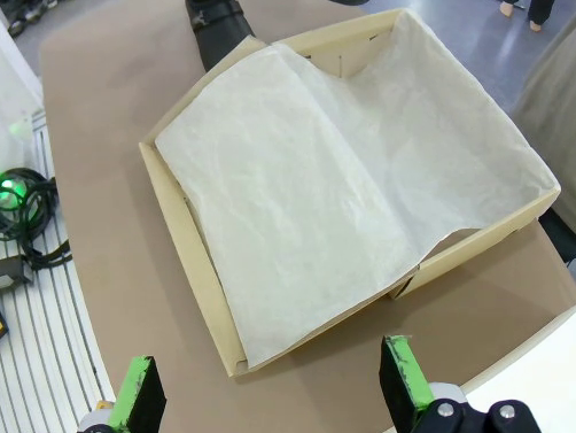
1. is the spot at (103, 131) behind the spot at (141, 354) depth-wise
Answer yes or no.
yes
2. Find the depth of the spot at (329, 392). Round it.
~0.43 m
3. Judging from the image, how far is the spot at (141, 354) from the spot at (329, 392)? Round it.
~0.22 m
4. From this vantage point, how far off is the spot at (39, 200)? Round it.
~0.71 m
5. Quick one: depth of the spot at (45, 316)? Round it.
~0.62 m
6. Which is farther away in this picture, the spot at (177, 13) or the spot at (288, 59)?
the spot at (177, 13)
7. The spot at (39, 200) to the spot at (288, 59), how far? Round it.
~0.56 m
